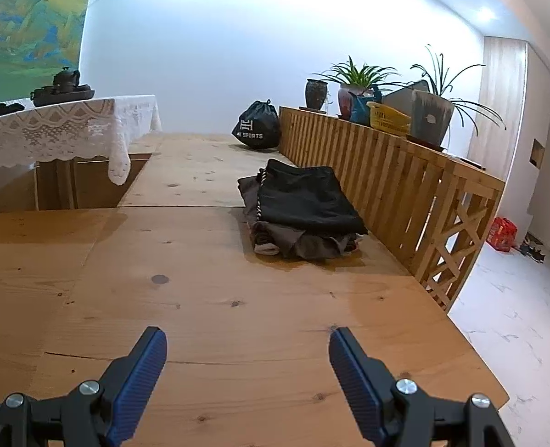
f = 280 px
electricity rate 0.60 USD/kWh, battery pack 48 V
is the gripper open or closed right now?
It's open, with a wide gap between the two fingers.

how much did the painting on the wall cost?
Can't tell the painting's cost from a photo.

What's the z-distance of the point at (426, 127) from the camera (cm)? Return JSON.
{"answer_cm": 66.8}

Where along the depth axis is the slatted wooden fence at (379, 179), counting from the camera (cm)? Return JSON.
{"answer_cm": 75.5}

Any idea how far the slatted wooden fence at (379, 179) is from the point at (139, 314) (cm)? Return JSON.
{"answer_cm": 67.8}

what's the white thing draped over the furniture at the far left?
a lace tablecloth

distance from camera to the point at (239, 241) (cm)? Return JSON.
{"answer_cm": 61.1}

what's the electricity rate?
0.60 USD/kWh

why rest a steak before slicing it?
Resting lets the juices settle so less runs out when you cut it.

